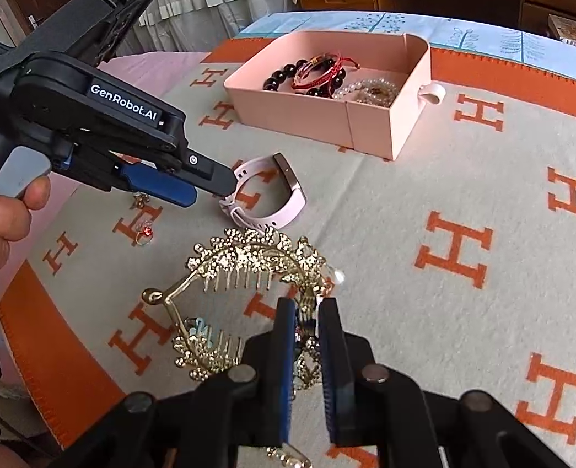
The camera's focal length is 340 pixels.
Which sits further from the lens, point (471, 162) or point (302, 261)?
=> point (471, 162)
Between point (302, 261) and point (524, 97), what's the distance (m)? Just the number.
=> 0.288
i need the depth for point (160, 120)
(Unit: m) Just the number.
=> 0.139
